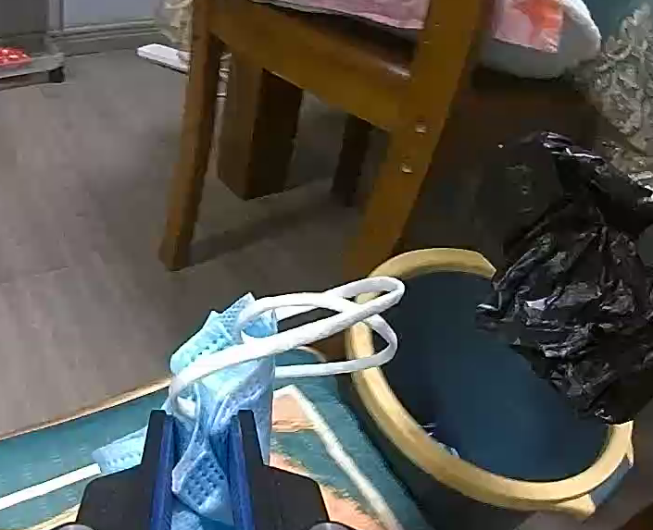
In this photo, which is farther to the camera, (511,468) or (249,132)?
(249,132)

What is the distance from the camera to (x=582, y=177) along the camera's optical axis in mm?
230

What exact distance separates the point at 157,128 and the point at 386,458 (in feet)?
3.186

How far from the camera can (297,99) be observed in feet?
3.068

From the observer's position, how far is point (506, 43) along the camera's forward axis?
1.335 ft

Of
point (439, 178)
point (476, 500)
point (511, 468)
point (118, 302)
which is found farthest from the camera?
point (118, 302)

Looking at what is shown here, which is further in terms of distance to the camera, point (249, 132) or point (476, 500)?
point (249, 132)

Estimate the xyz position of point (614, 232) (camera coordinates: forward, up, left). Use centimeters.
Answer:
(23.8, 1.6, -13.3)

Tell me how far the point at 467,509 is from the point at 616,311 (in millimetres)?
203

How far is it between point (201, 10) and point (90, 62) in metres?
0.956

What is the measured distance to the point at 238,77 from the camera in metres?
0.904

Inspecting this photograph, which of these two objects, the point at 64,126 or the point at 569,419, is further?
the point at 64,126

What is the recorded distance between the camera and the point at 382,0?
441mm

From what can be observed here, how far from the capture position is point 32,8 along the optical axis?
1.240 meters

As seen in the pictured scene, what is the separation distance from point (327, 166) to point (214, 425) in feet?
3.589

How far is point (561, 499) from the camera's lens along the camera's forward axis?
1.135ft

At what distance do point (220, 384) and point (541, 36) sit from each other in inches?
14.57

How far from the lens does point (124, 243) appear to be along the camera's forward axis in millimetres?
847

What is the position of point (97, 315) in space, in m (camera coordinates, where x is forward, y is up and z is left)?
(0.720, -0.068, 0.305)

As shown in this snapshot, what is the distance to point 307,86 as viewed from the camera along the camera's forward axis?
0.529 meters

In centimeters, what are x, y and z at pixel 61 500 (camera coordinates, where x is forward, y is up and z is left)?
(28.9, -14.1, 15.2)

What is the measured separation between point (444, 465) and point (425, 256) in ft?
0.714

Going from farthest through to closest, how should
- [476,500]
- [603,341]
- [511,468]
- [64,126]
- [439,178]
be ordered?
[64,126], [511,468], [439,178], [476,500], [603,341]
